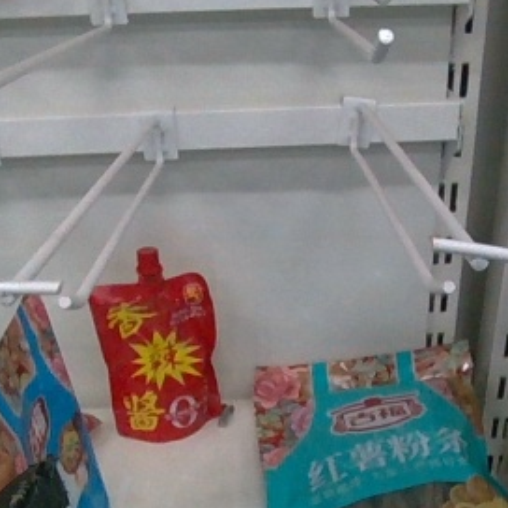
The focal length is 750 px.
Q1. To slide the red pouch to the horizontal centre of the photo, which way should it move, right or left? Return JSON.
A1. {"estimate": "right"}

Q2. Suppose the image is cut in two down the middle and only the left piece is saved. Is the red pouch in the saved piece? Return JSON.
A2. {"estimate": "yes"}

